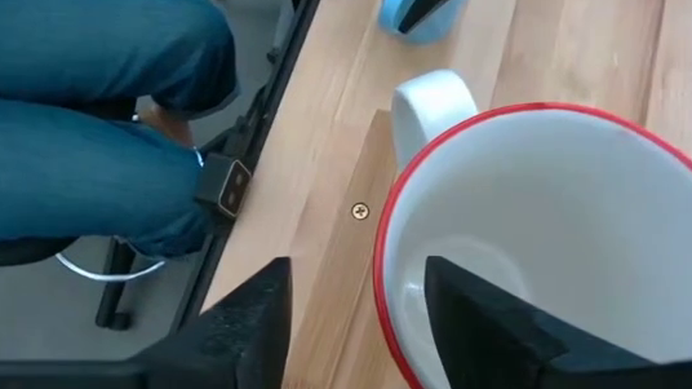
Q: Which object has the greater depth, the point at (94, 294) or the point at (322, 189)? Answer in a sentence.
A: Of the point at (94, 294) and the point at (322, 189), the one with the larger depth is the point at (94, 294).
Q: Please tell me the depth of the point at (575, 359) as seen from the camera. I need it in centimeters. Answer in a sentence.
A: The range from the camera to the point at (575, 359) is 5.8cm.
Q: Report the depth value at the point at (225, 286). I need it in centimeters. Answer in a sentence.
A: Seen from the camera, the point at (225, 286) lies at a depth of 37.1cm.
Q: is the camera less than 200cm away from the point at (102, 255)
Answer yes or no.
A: yes
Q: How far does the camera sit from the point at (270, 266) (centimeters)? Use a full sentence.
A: The distance from the camera to the point at (270, 266) comes out to 9.8cm.
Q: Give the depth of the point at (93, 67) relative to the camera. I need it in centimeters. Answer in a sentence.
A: The camera sees the point at (93, 67) at a depth of 60.7cm.
